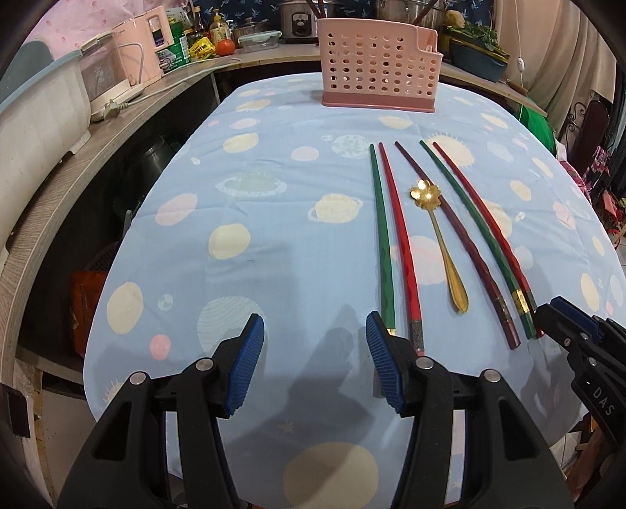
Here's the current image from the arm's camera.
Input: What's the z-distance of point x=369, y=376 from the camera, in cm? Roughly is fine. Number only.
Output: 12
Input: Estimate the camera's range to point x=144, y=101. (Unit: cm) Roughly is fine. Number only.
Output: 29
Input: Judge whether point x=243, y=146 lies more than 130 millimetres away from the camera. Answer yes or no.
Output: yes
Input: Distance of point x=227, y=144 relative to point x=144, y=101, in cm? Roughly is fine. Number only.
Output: 24
